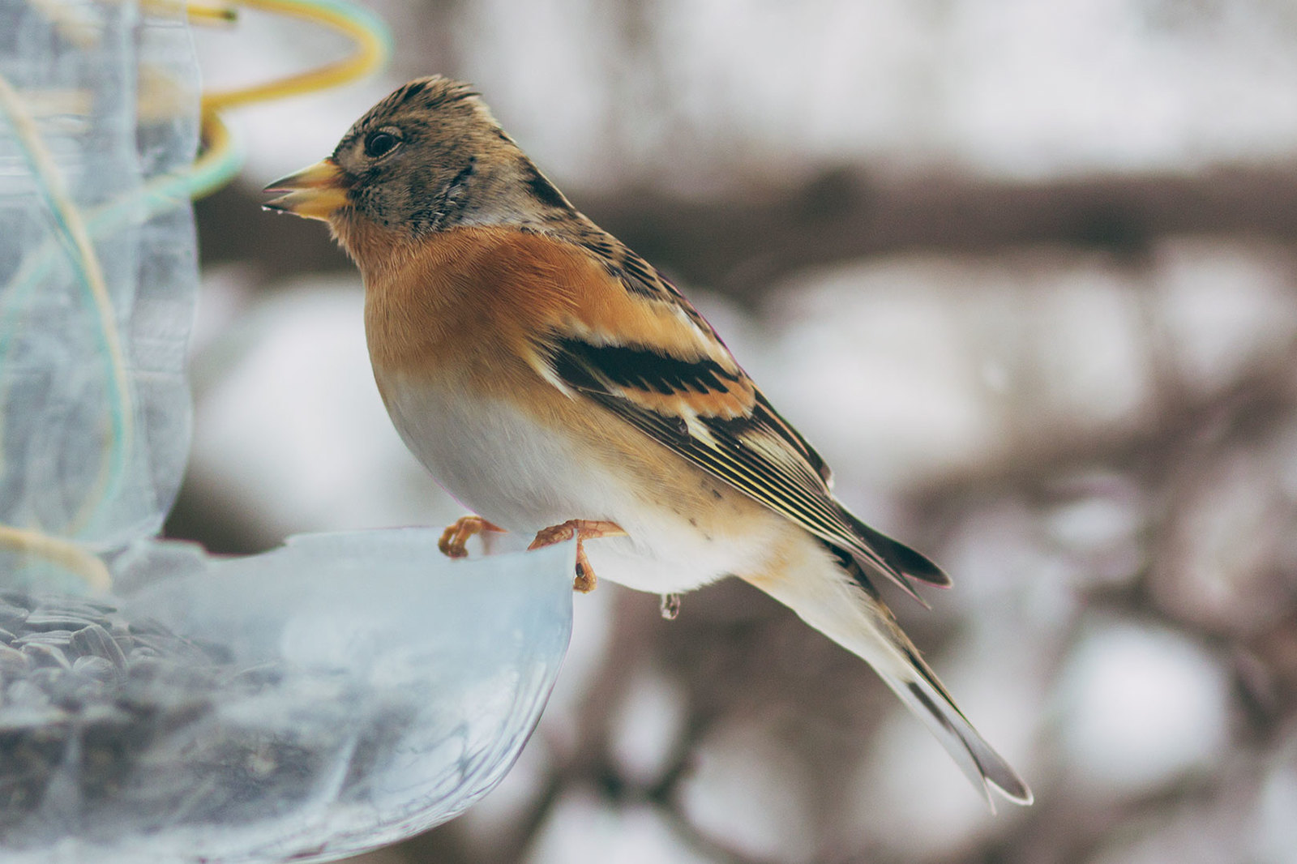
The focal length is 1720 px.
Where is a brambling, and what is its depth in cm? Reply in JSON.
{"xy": [593, 393], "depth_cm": 24.6}
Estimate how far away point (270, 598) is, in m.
0.209
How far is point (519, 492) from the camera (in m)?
0.240
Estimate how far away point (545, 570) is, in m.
0.212
